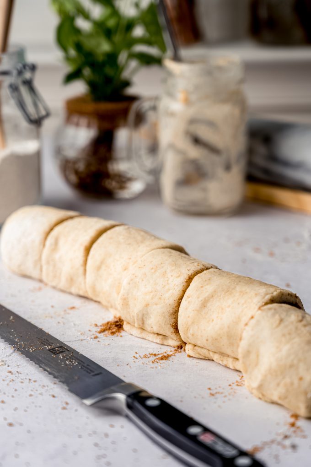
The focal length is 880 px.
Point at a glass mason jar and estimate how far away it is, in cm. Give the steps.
Position in the image: (201, 135)
Edge pixels: (201, 214), (202, 61)
Span in pixels = sqrt((202 - 201)^2 + (214 - 61)^2) = 153 px
Physical span: about 13.0 cm
Depth = focal length * physical span / span in pixels = 880 * 13.0 / 153 = 74.8 cm
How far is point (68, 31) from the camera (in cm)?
76.3
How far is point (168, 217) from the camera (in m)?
0.79
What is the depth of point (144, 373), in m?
0.57
